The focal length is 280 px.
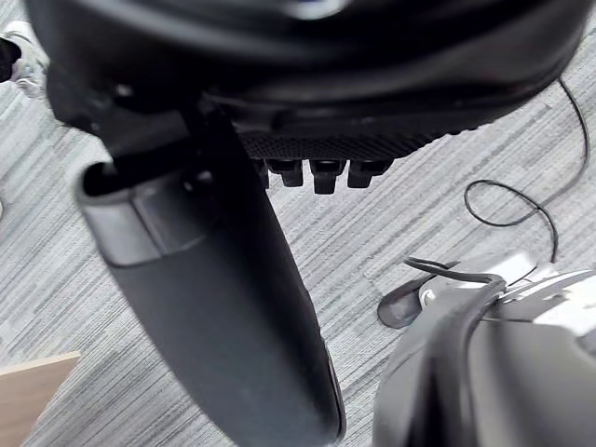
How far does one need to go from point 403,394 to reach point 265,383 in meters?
0.04

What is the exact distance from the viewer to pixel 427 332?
3.44 inches

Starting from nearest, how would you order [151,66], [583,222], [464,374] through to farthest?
[151,66] < [464,374] < [583,222]

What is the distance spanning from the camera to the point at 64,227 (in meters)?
0.81

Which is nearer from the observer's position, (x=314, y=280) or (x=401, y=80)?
(x=401, y=80)

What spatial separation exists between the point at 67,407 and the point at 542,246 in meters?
1.20

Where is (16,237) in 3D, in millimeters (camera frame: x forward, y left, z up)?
(865, 893, -37)

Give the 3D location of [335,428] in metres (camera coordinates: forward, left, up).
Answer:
(0.067, -0.008, -0.048)

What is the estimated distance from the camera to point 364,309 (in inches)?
22.85

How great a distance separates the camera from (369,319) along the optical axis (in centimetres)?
57.7

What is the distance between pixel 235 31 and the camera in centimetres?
4.0

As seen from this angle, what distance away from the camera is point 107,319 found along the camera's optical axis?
74.2cm

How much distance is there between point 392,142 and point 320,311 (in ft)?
1.88

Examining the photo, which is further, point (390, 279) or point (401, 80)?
point (390, 279)

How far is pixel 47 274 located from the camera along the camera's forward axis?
81.3 cm

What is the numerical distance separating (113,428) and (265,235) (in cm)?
96.3

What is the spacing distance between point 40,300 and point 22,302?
7.8cm

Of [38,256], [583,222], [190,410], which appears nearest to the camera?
[583,222]

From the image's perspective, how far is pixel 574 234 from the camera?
1.652ft

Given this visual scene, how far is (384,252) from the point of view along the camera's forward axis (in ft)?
1.90

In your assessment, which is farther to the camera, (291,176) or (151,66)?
(291,176)

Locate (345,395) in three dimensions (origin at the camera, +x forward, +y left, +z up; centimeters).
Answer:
(57.7, -8.7, -34.7)
